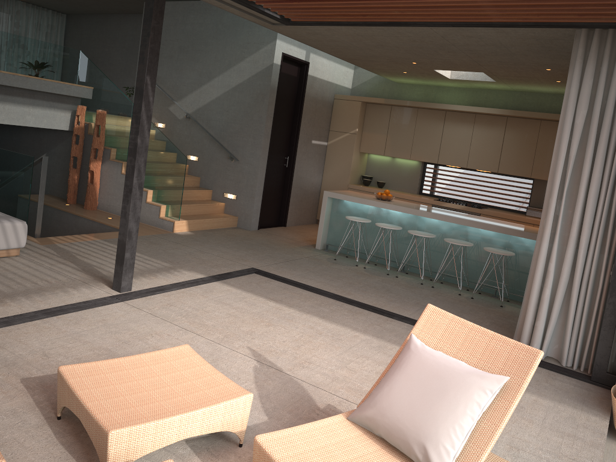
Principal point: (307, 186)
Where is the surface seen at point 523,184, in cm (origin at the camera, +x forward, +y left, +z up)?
(917, -372, 3)

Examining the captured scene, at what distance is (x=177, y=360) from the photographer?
3.09 m

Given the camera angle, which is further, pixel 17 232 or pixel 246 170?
pixel 246 170

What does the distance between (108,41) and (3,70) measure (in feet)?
25.1

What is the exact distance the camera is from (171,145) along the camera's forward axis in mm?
7952

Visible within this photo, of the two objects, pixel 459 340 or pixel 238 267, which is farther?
pixel 238 267

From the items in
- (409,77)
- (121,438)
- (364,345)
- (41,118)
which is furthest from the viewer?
(409,77)

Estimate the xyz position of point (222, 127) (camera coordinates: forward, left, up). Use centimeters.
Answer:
(916, 147, 101)

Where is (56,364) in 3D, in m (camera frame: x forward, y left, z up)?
(3.41, 1.61, -1.14)

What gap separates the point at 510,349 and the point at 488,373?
0.64 ft

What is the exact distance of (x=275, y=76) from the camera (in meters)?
8.68

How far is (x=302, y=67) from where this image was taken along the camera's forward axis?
31.0ft

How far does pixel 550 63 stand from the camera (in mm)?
6384

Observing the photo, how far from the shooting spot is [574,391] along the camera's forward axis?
13.7 feet

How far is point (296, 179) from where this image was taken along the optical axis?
383 inches

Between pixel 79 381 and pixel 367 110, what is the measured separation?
8.21 m

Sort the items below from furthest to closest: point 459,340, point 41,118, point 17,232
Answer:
point 41,118, point 17,232, point 459,340

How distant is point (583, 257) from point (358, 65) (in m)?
5.14

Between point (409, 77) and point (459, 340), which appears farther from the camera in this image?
point (409, 77)

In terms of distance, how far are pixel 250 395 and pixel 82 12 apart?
1538 cm

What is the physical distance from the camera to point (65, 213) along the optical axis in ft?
27.2

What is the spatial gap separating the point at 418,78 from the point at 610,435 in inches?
257

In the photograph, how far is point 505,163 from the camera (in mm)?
8817
